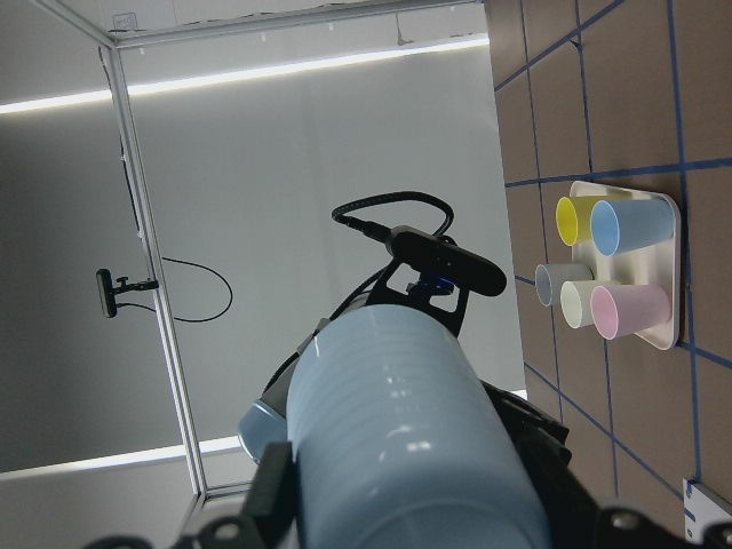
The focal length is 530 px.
Is it the case that the spot at (633, 479) is closer to the camera than the spot at (278, 526)?
=> no
How far is the spot at (610, 355) to the spot at (221, 32)?
=> roughly 46.1 inches
Give an estimate of the distance between the spot at (222, 217) and the spot at (278, 526).
=> roughly 64.1 inches
Estimate depth: the spot at (221, 32).
=> roughly 52.9 inches
quick q: the spot at (669, 236) under 12 inches from the cam?
=> no
How far is the spot at (598, 105) away from the spot at (669, 236)?
=> roughly 10.5 inches
